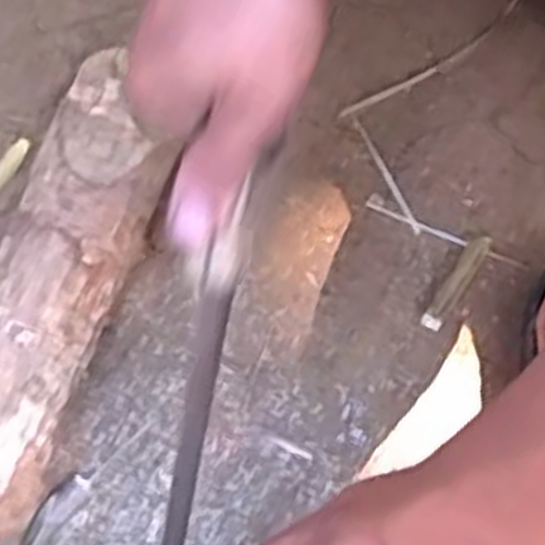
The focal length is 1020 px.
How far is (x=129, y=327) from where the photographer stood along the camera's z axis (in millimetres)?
573

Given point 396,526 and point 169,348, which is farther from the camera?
point 169,348

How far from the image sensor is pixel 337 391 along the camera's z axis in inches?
21.59

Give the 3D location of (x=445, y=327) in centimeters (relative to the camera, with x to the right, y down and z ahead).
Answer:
(9.5, 3.0, 55.7)

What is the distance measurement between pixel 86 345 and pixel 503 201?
245mm

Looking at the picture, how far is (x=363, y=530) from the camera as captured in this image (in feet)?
1.169

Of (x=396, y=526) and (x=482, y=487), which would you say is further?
(x=396, y=526)

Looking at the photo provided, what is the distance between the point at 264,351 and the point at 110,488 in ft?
0.345

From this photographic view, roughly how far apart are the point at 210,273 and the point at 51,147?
7.88 inches

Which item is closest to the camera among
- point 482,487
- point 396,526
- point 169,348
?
point 482,487

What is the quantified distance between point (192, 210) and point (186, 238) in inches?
0.44

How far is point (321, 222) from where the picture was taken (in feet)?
1.942

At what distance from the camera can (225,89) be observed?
1.195 ft

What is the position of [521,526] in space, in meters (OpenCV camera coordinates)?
(0.073, 0.075, 0.297)

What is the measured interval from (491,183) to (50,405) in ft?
0.890

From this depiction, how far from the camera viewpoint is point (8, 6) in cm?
66.5

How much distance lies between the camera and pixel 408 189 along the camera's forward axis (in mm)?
594

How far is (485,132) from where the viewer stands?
0.599 metres

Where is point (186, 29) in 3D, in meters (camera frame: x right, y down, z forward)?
(-0.029, -0.085, 0.361)

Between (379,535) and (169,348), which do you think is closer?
(379,535)

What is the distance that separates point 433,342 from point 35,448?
8.32 inches

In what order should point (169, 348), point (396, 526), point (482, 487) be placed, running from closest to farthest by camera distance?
point (482, 487) → point (396, 526) → point (169, 348)

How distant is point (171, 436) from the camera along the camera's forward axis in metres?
0.547
